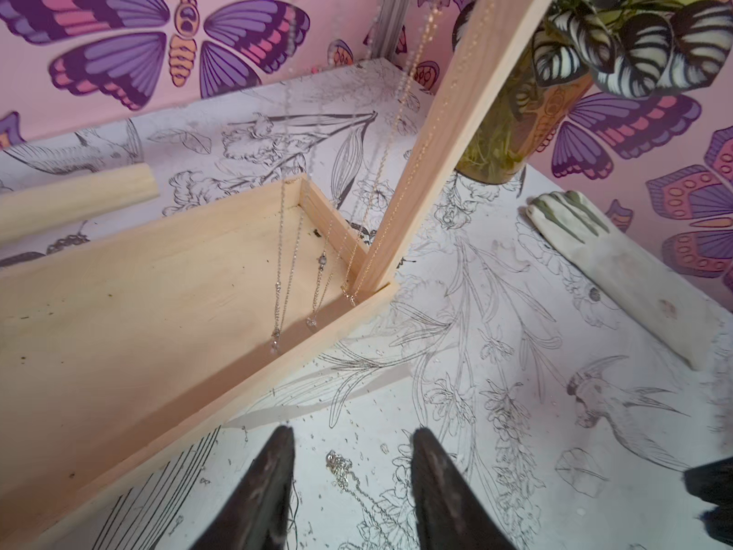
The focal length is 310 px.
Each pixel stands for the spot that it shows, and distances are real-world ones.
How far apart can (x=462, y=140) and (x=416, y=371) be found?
0.604 feet

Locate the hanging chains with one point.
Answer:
(279, 267)

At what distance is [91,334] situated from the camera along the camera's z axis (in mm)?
214

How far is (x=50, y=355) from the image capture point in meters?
0.20

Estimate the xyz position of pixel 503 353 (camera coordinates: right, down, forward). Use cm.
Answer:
(13.4, 7.2, 31.0)

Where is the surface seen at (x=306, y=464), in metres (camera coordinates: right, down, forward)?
(-0.042, 0.123, 0.214)

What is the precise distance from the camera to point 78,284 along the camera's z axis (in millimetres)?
227

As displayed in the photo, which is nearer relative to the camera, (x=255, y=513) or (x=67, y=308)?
(x=255, y=513)

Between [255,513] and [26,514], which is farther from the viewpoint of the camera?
[26,514]

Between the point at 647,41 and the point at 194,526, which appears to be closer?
the point at 194,526

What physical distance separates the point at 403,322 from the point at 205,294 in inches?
6.95

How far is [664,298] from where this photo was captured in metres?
0.42

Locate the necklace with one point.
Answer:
[343,469]

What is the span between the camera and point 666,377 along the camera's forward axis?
35.5 cm

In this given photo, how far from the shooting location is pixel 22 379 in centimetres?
19.0

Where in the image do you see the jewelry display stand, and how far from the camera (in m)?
[157,314], 0.234 m

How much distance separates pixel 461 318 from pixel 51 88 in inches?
18.51

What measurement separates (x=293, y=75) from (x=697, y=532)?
2.267ft

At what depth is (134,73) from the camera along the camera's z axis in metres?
0.34

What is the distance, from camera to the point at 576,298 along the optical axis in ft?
1.26
